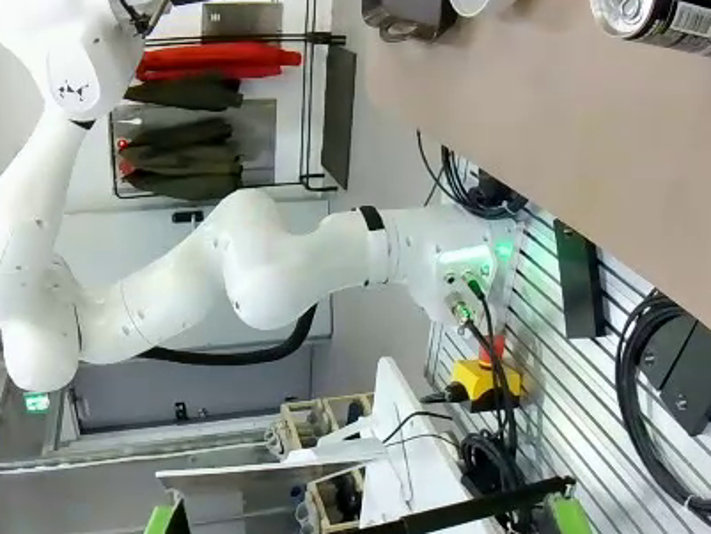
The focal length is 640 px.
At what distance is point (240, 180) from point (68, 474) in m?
2.446

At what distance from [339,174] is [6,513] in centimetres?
325.4

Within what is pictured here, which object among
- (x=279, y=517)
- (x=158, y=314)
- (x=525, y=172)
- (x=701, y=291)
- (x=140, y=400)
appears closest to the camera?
(x=701, y=291)

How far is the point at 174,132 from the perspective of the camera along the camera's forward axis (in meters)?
4.232

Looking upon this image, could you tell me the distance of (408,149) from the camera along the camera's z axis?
3.275 m

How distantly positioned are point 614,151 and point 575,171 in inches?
2.22

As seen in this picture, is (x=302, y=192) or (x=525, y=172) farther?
(x=302, y=192)

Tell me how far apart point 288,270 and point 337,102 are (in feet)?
11.676

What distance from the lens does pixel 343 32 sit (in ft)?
13.396

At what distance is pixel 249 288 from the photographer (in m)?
0.837

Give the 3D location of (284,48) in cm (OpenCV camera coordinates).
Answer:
(-46.9, -146.5, 413.4)

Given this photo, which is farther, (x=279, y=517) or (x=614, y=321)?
(x=279, y=517)

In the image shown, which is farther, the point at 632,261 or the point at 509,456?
the point at 509,456

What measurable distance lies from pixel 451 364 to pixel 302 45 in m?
3.548

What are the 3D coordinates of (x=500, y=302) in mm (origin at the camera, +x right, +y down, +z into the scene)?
(212, 50, 921)

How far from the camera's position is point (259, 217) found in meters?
0.867

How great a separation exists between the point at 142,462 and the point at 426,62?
4.335 metres

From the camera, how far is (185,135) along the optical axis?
4259mm

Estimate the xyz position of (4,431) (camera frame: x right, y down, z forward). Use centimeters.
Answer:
(-252.8, 112.7, 403.5)

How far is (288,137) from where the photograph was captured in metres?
4.453

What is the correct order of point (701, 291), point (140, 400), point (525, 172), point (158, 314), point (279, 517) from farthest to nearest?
point (140, 400)
point (279, 517)
point (158, 314)
point (525, 172)
point (701, 291)

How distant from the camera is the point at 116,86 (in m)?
0.594

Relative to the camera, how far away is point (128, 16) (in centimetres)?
55.3
